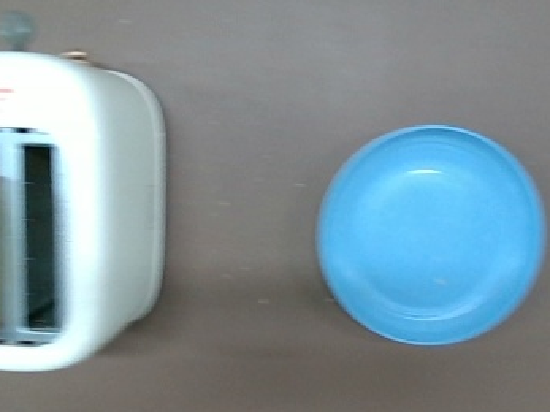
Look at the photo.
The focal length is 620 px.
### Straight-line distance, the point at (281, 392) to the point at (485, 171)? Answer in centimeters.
around 28 cm

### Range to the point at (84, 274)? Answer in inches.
around 17 in

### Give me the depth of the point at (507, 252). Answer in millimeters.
around 548 mm

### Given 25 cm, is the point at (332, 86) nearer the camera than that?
no

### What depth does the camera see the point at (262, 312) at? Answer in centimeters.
around 58 cm

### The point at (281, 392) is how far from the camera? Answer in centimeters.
around 59 cm

